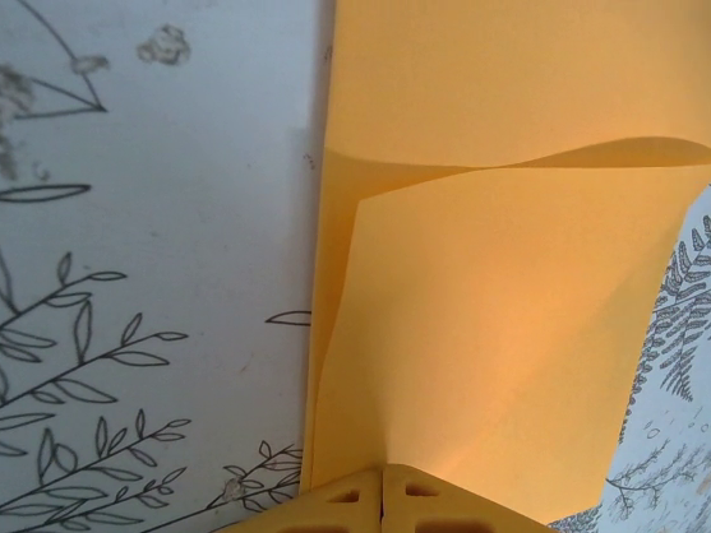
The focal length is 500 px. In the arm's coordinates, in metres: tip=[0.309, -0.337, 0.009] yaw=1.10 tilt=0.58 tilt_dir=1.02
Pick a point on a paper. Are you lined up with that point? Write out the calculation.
Paper: at (504, 344)
Going straight down, the gripper lands at: (377, 488)
Error right in the image ~ 0.029 m
Error up in the image ~ 0.023 m
Image right, in the arm's axes = (cos(yaw), sin(yaw)) = (cos(1.10), sin(1.10)) = (0.454, 0.891)
Image up, in the arm's axes = (-sin(yaw), cos(yaw)) = (-0.891, 0.454)
Move = error right * image right + error up * image up = 0.029 * (0.454, 0.891) + 0.023 * (-0.891, 0.454) = (-0.007, 0.036) m
Target = tip + move = (0.309, -0.337) + (-0.007, 0.036) = (0.302, -0.301) m
Distance to move = sqrt((-0.007)**2 + 0.036**2) = 0.037 m
Lined up (within 0.02 m)? 0.037 >= 0.02, so no
